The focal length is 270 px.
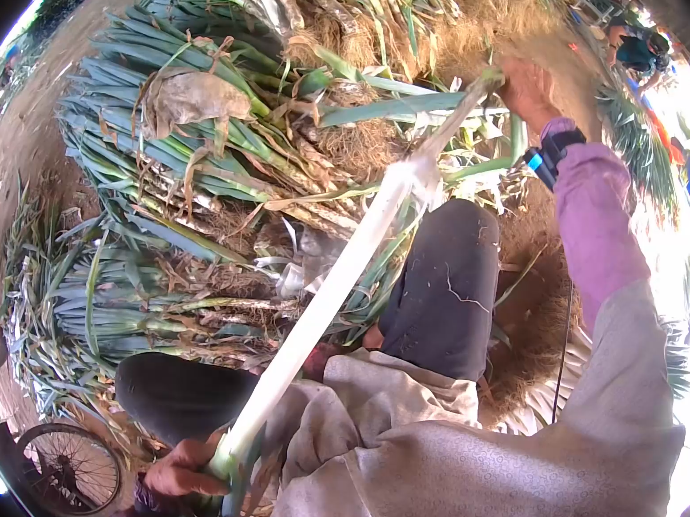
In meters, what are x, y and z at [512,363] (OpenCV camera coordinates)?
(0.518, 0.321, 0.684)

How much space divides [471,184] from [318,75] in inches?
17.51

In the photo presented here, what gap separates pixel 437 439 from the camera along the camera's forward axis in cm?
21.2

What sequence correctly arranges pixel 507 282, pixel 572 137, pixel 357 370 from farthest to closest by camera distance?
pixel 507 282 > pixel 357 370 > pixel 572 137

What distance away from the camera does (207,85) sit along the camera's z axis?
1.189ft

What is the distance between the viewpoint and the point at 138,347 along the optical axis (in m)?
0.574

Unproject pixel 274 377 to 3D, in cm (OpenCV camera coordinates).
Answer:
(-6.2, 10.3, 21.8)

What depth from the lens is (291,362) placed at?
220mm

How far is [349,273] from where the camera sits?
0.764 ft

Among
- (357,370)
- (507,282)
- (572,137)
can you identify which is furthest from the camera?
(507,282)

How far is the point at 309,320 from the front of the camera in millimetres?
227

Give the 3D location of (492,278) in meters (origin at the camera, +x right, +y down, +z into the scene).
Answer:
(0.227, 0.029, 0.377)

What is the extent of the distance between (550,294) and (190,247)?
1.101m

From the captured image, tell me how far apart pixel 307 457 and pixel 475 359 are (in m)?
0.282

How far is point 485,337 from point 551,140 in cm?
29.8

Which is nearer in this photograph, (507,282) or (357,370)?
(357,370)

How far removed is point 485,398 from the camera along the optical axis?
2.257 feet

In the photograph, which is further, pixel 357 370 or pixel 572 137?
pixel 357 370

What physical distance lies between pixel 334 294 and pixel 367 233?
5.9cm

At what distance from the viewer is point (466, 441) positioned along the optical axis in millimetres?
184

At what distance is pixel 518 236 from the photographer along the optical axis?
76.2cm

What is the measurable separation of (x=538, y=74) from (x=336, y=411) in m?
0.538
